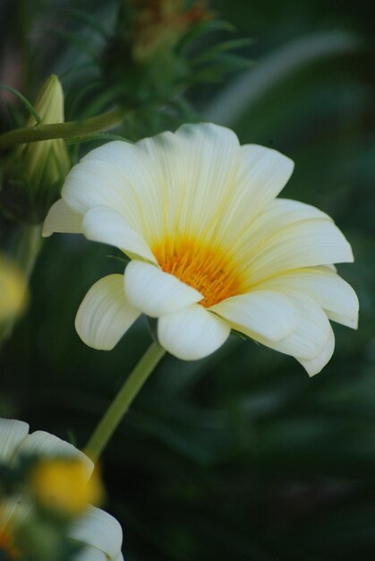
### What's the grasp width for the plant stalk at (123, 401)?
About 4 millimetres.

### Give an estimate of the overall length of the yellow flower center at (200, 269).
My estimate is 22 millimetres.

### What's the depth to the yellow flower center at (200, 269)?
That's 288 millimetres.

### If I'm looking through this camera, how far away is the cream petal at (194, 176)?
280 millimetres or so.

